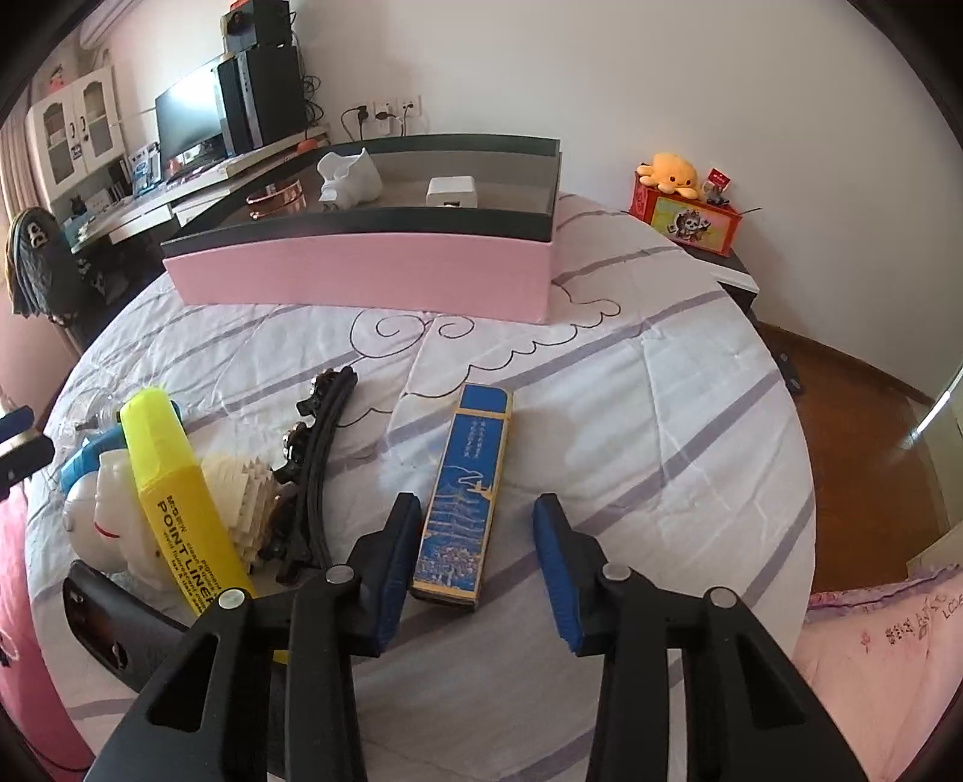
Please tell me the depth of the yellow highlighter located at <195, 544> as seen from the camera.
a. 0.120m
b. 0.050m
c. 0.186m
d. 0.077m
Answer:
d.
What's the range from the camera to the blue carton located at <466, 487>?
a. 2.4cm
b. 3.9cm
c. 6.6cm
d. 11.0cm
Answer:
d.
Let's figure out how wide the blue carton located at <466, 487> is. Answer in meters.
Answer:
0.018m
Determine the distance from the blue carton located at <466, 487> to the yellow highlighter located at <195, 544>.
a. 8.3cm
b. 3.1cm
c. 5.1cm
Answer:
a.
